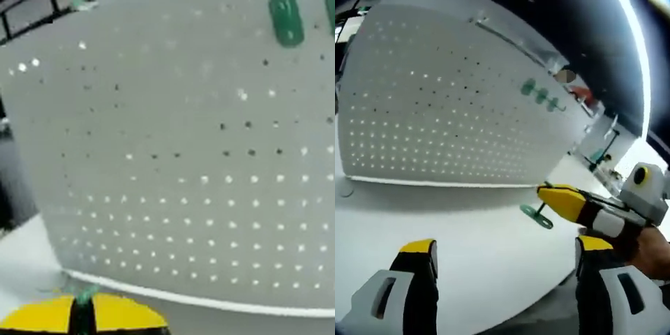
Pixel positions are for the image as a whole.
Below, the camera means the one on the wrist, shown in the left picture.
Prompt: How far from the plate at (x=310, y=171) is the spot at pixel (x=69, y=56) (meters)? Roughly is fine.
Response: Approx. 0.27 m.

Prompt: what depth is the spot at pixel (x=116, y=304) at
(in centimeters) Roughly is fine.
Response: Approx. 10 cm.

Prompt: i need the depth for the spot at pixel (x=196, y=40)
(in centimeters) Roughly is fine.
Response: Approx. 26 cm.

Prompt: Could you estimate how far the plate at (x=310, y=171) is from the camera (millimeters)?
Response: Approx. 267 mm.

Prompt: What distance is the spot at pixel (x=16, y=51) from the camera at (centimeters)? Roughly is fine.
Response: Approx. 34 cm.

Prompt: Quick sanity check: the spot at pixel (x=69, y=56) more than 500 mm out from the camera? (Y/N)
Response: N.

